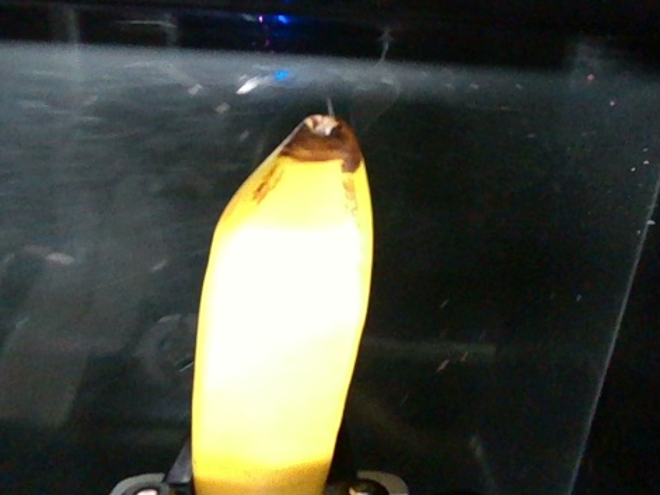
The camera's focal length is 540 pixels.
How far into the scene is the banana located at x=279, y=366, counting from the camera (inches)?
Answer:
It's about 4.3 in away.
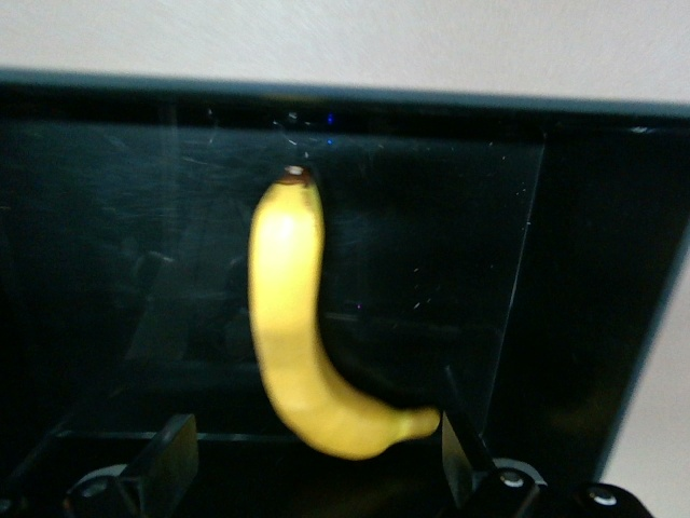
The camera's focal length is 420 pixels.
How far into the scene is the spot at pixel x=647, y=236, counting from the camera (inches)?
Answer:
It's about 6.6 in away.
